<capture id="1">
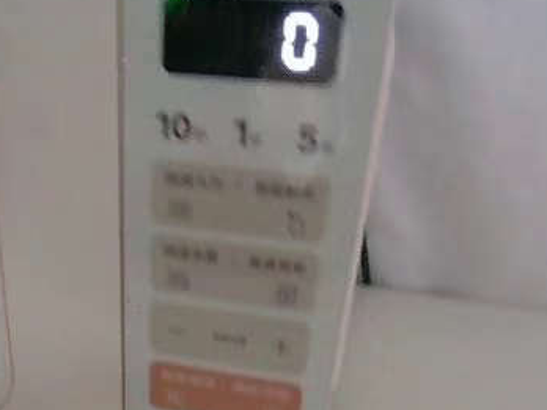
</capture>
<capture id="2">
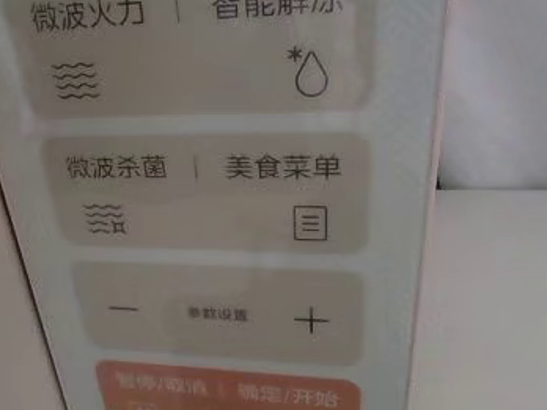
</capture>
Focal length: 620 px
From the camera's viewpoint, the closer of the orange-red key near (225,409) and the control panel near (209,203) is the control panel.
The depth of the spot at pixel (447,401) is 255 mm.
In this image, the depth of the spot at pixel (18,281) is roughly 125 mm.
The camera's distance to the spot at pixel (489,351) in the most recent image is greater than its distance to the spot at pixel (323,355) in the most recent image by 158 mm.
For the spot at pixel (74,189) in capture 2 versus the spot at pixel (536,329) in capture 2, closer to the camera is the spot at pixel (74,189) in capture 2.
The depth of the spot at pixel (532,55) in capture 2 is 382 mm.
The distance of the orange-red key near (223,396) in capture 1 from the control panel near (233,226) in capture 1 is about 71 mm.
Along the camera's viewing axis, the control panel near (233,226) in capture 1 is 208 mm out.
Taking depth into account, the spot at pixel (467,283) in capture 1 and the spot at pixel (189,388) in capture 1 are 350 mm apart.
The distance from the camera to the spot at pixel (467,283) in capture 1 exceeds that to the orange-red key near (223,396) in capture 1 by 295 mm.
